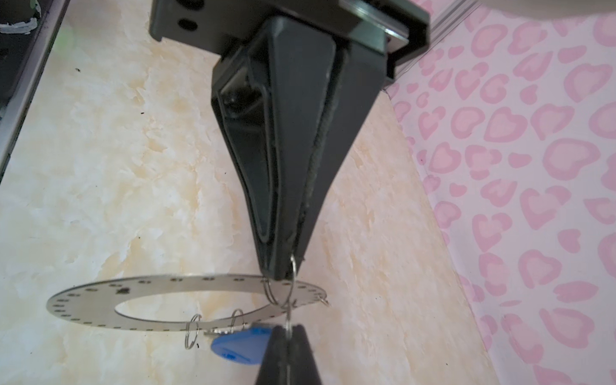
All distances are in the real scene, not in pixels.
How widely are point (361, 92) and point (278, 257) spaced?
0.06 metres

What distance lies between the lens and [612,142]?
50.3 cm

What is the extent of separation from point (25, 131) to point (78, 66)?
3.83 inches

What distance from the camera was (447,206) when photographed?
2.254 feet

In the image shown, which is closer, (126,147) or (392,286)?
(126,147)

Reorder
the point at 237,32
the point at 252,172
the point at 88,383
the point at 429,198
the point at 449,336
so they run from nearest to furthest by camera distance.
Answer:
the point at 237,32
the point at 252,172
the point at 88,383
the point at 449,336
the point at 429,198

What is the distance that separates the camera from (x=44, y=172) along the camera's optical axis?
0.24 metres

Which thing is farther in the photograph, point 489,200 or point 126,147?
point 489,200

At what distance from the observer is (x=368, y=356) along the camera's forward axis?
385 mm

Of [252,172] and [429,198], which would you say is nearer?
[252,172]

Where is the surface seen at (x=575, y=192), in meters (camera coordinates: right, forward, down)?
(0.456, 0.529, -0.002)

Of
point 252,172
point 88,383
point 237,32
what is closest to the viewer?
point 237,32

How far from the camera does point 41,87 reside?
0.27m

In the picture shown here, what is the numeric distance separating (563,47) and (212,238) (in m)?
0.71

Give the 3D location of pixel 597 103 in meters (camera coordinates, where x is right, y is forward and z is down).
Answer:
(0.492, 0.525, -0.145)

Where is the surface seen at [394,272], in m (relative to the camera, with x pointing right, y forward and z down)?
(0.141, 0.495, 0.123)

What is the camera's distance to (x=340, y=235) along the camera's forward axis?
1.475 feet

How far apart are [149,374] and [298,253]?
8.60 inches

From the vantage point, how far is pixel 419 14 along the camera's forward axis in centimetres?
11.5

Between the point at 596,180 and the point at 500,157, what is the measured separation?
14.5 cm

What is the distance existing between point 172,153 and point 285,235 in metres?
0.28

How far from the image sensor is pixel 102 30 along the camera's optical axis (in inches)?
13.19

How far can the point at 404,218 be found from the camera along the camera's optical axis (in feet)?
1.93
